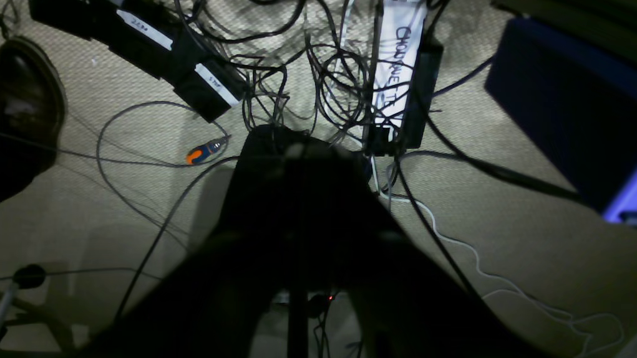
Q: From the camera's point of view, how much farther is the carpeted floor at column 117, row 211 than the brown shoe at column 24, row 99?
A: 22.3 cm
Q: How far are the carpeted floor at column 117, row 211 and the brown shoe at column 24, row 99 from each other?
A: 33.0 cm
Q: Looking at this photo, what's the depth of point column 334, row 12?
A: 59.9 cm
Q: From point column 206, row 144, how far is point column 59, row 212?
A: 48.8 cm
